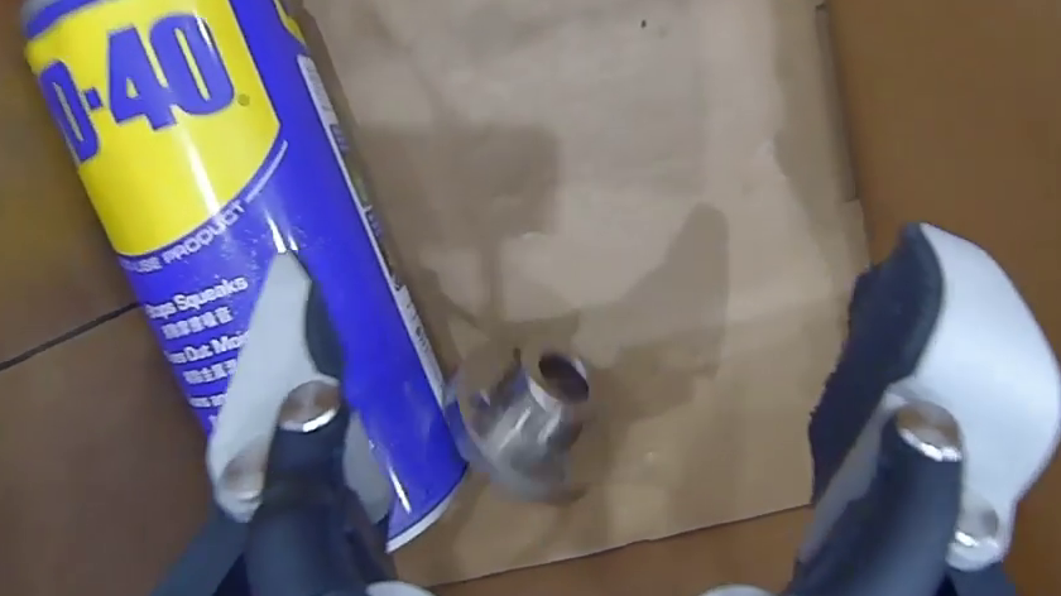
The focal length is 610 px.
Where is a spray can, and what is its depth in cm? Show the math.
Position in the image: (171, 63)
Endpoints: (113, 247), (346, 139)
Size in pixels = √((346 - 113)² + (247 - 139)²) = 257 px
Actual size ≈ 6.0 cm
Distance = focal length · actual size / size in pixels = 610 · 6.0 / 257 = 14.2 cm
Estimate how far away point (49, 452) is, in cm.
12.9
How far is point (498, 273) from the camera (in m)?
0.206
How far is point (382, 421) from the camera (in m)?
0.159
